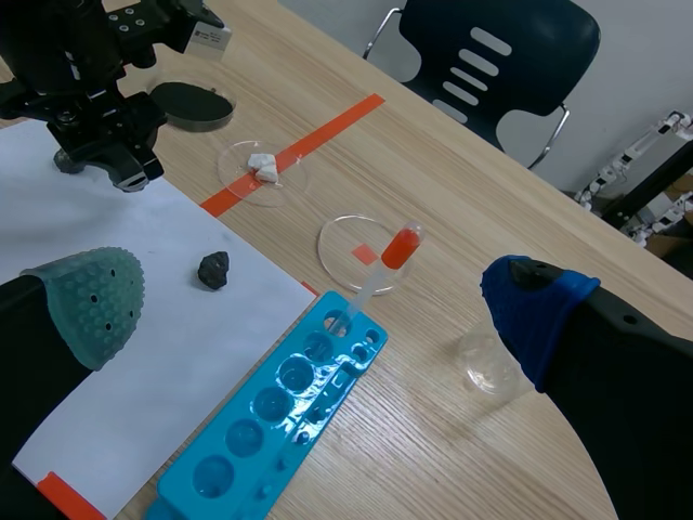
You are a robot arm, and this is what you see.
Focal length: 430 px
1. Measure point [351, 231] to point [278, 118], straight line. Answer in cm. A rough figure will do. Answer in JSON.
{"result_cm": 17}
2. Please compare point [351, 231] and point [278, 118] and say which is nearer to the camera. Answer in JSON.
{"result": "point [351, 231]"}
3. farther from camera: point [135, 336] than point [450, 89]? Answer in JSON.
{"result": false}
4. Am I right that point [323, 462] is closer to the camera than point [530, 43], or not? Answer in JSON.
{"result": true}
